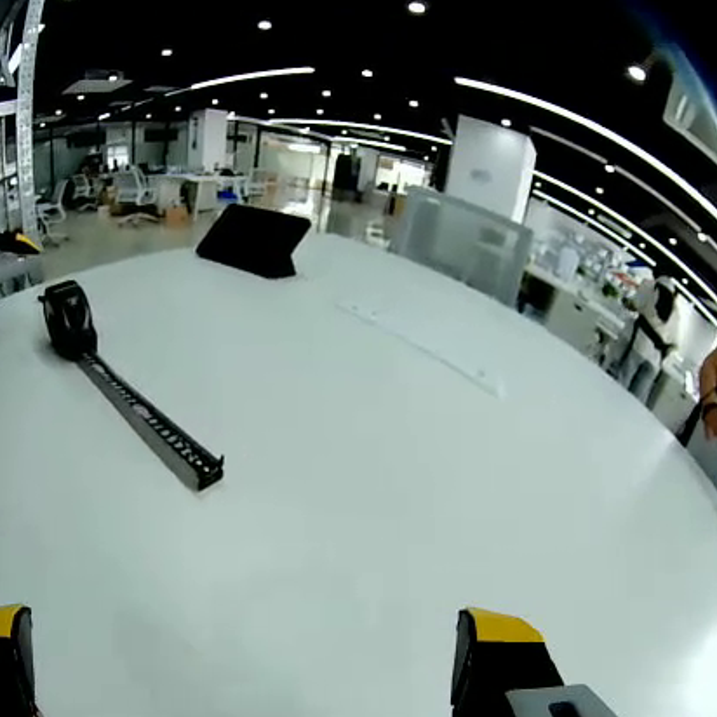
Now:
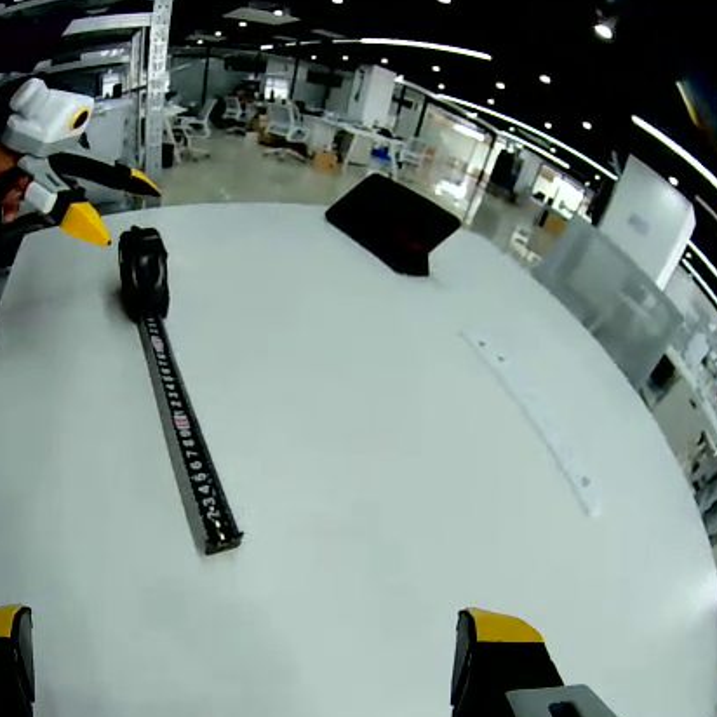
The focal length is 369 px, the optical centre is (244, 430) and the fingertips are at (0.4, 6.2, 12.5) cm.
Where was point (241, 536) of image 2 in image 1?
[221, 463]
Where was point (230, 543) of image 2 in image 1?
[215, 473]
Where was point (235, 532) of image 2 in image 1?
[216, 462]
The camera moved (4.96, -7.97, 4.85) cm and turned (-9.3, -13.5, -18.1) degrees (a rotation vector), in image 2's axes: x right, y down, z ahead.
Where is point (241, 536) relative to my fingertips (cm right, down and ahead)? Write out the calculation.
Same point in image 1: (221, 463)
Lens distortion: small
With the camera's turn undone = (221, 463) rotated by (9.3, 13.5, 18.1) degrees = (308, 409)
Parallax in y = 409 - 536 = -127 px
Pixels from centre = 409 - 430 = -21 px
Depth = (focal length * move down - pixels from centre * move ahead) / parallax = (369 * (-7.97) - (-21) * 4.85) / (-127) = (-2940.93 - (-101.85)) / (-127) = -2839.08 / (-127) = 22.4 cm
Right of the camera ~ -0.2 cm
Down from the camera ~ 6.7 cm
From the fingertips = (right, down, depth) - fingertips = (-0.2, 6.7, 22.4) - (0.4, 6.2, 12.5) = (-0.6, 0.5, 9.9) cm
Would the fingertips close on that exact spot? no
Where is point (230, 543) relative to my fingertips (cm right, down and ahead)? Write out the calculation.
Same point in image 1: (215, 473)
Lens distortion: small
With the camera's turn undone = (215, 473) rotated by (9.3, 13.5, 18.1) degrees = (299, 416)
Parallax in y = 416 - 543 = -127 px
Pixels from centre = 416 - 430 = -14 px
Depth = (focal length * move down - pixels from centre * move ahead) / parallax = (369 * (-7.97) - (-14) * 4.85) / (-127) = (-2940.93 - (-67.9)) / (-127) = -2873.03 / (-127) = 22.6 cm
Right of the camera ~ -0.9 cm
Down from the camera ~ 7.2 cm
From the fingertips = (right, down, depth) - fingertips = (-0.9, 7.2, 22.6) - (0.4, 6.2, 12.5) = (-1.3, 1.0, 10.1) cm
Would the fingertips close on that exact spot? no
